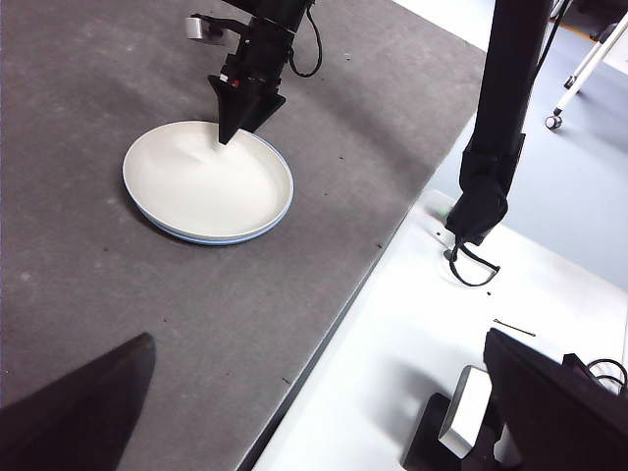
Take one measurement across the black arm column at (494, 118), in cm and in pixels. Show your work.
Actual span: about 4.9 cm
Endpoints: (477, 115), (522, 125)
Span in pixels = sqrt((522 - 477)^2 + (125 - 115)^2) = 46 px
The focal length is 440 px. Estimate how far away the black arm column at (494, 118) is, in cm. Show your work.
Distance from the camera = focal length * actual span / span in pixels = 440 * 4.9 / 46 = 46.9 cm
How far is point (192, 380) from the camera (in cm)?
43.9
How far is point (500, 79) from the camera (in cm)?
47.1
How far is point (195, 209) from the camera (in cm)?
54.8
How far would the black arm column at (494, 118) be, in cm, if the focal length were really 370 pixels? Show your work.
Distance from the camera = focal length * actual span / span in pixels = 370 * 4.9 / 46 = 39.4 cm
